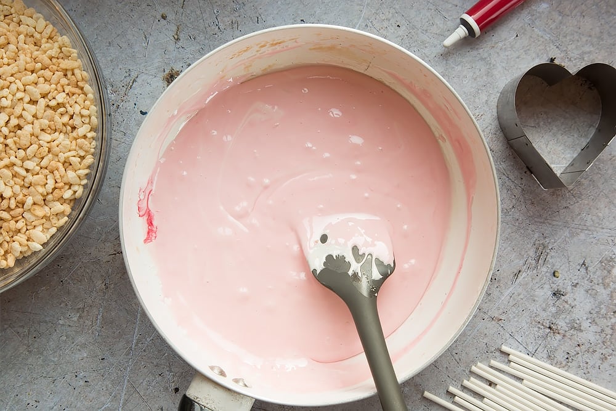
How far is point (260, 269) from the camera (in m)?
0.634
